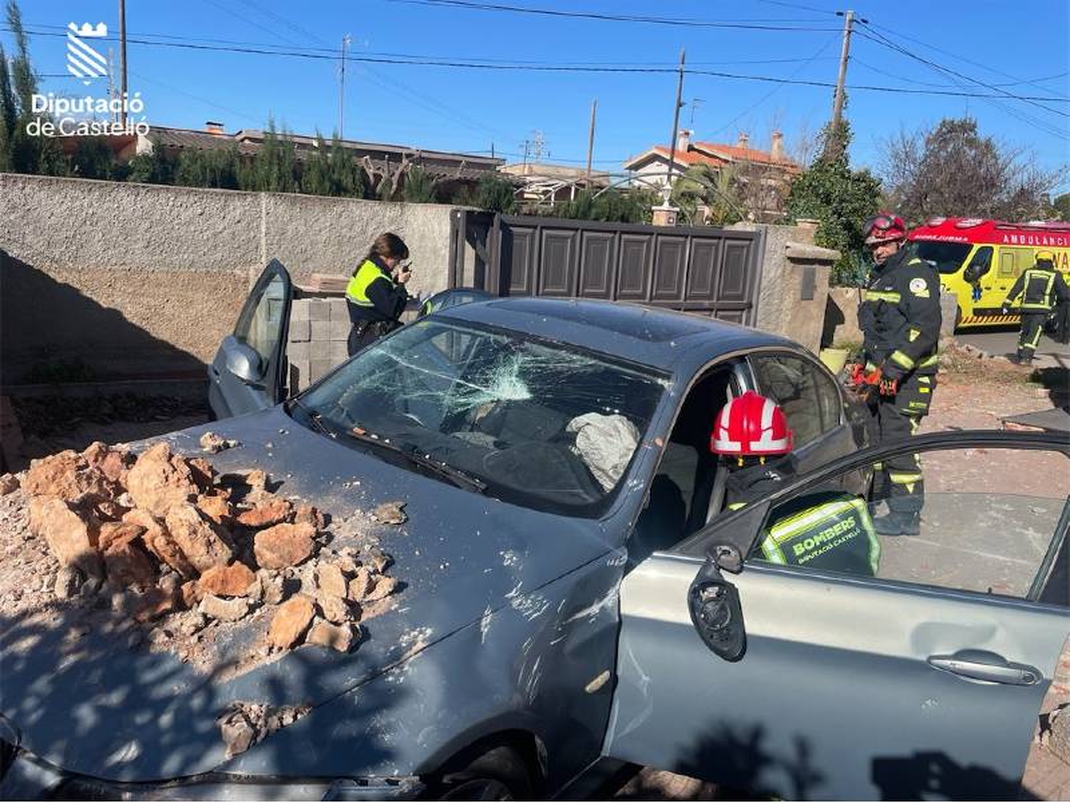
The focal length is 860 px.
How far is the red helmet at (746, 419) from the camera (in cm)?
311.9
